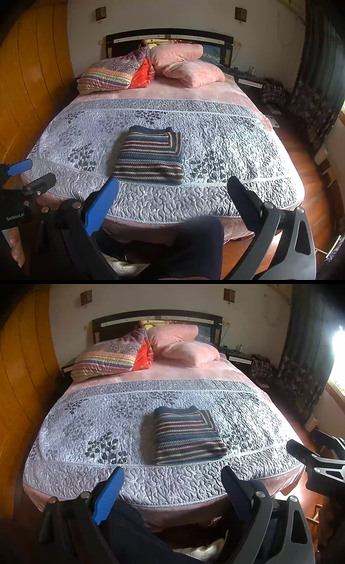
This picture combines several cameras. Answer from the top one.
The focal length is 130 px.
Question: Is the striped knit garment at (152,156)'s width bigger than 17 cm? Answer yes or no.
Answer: Yes.

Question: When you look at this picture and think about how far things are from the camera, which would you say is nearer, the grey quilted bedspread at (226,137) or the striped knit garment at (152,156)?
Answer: The striped knit garment.

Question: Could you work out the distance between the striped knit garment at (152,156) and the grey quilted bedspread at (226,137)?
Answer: Around 38.9 cm.

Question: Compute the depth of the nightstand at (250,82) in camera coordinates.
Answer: Around 150.8 cm.

